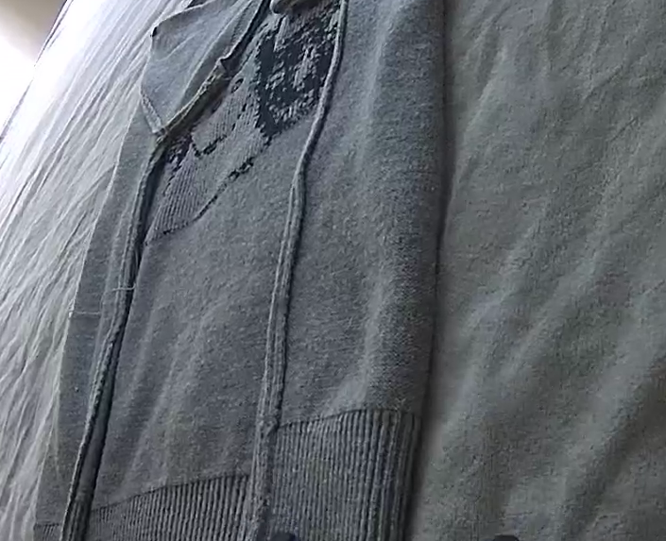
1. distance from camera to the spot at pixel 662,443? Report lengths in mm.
about 131 millimetres
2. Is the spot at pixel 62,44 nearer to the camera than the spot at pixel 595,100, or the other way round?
the spot at pixel 595,100
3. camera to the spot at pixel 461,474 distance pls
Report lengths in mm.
about 167 millimetres
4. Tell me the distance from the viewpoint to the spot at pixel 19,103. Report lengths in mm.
about 1495 millimetres
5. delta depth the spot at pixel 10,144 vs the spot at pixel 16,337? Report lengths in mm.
about 661 millimetres
